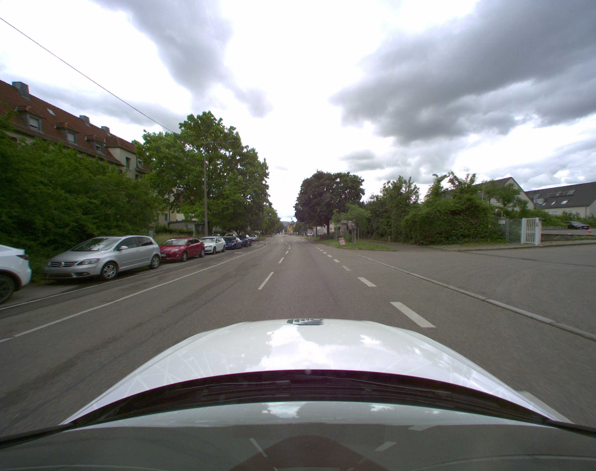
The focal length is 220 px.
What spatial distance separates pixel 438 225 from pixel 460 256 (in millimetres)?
6993

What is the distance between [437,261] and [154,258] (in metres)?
13.8

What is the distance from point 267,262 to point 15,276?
890 cm

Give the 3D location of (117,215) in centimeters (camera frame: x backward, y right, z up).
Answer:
(-1333, -1101, 112)

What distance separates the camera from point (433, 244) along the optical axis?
19.9 metres

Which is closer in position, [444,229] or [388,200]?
[444,229]

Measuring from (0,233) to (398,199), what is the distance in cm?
2591

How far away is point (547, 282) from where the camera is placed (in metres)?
6.16

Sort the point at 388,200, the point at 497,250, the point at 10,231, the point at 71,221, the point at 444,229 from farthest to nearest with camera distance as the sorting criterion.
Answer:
the point at 388,200 > the point at 444,229 > the point at 497,250 > the point at 71,221 > the point at 10,231

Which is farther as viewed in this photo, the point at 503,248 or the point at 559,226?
the point at 559,226

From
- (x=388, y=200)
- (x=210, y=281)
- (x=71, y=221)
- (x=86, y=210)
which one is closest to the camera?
(x=210, y=281)

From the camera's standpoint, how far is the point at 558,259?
35.0ft

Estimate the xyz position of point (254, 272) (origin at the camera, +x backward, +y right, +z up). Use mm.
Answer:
(-9557, -2046, -1606)

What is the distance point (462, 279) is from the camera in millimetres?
7037

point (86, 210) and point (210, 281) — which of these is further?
point (86, 210)

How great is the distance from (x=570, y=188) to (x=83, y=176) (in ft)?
321

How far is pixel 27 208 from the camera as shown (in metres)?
8.30

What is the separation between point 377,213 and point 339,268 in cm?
2322

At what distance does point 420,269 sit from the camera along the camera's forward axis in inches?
357

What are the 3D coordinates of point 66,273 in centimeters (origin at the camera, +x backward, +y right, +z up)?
(-708, -750, -124)

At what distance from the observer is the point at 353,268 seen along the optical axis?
10.0 m

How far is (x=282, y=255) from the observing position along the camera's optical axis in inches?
664

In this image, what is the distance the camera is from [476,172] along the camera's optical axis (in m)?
19.0
